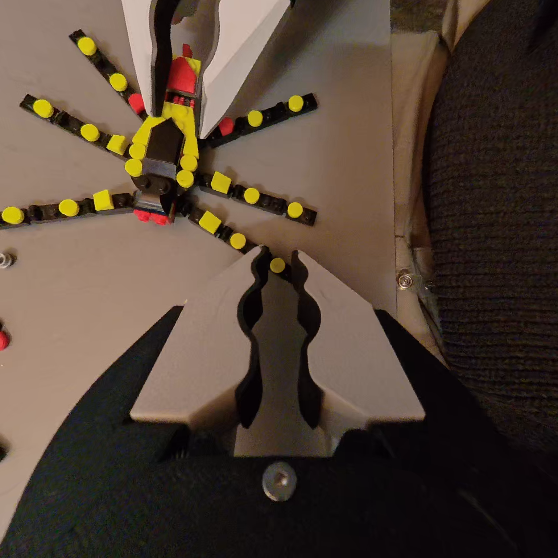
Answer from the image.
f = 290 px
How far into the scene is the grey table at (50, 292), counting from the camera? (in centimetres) I'd say 14.9 centimeters.
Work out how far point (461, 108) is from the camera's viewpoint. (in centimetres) The camera is 16.0 centimeters from point (461, 108).
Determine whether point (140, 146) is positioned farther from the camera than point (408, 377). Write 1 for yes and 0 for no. 1
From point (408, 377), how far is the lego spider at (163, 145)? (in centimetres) My estimate is 14.2 centimeters.
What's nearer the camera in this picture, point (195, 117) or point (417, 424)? Should be point (417, 424).
